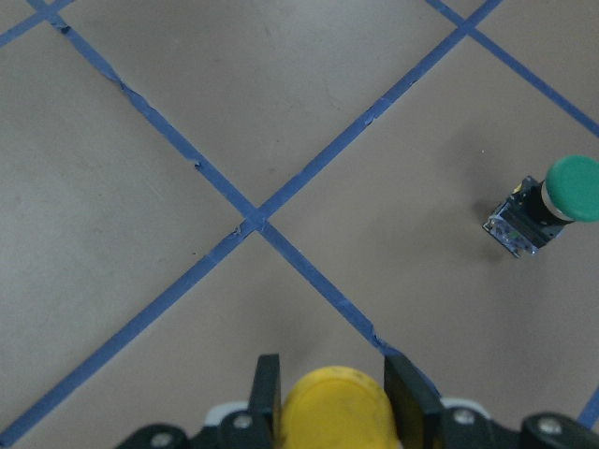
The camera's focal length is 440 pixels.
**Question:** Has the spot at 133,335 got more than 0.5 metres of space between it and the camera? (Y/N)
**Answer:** N

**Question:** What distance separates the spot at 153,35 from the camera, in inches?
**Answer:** 13.4

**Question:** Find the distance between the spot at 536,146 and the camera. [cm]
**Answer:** 32.7

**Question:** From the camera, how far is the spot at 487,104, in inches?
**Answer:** 13.3

